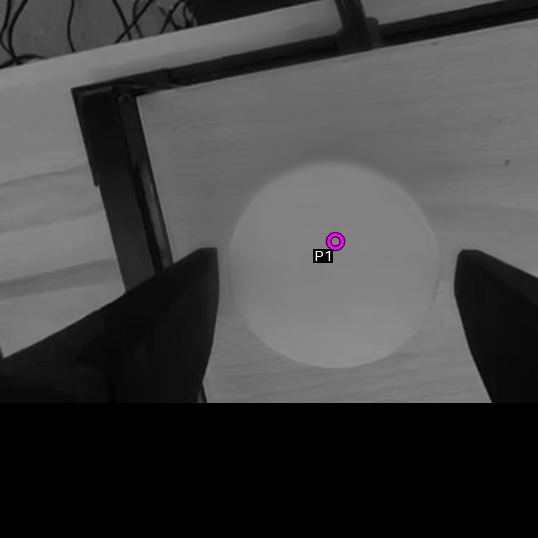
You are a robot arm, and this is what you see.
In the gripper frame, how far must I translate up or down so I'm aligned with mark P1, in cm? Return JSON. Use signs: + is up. {"up_cm": 1.3}
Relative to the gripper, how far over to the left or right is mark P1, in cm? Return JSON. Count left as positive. {"left_cm": 0.3}
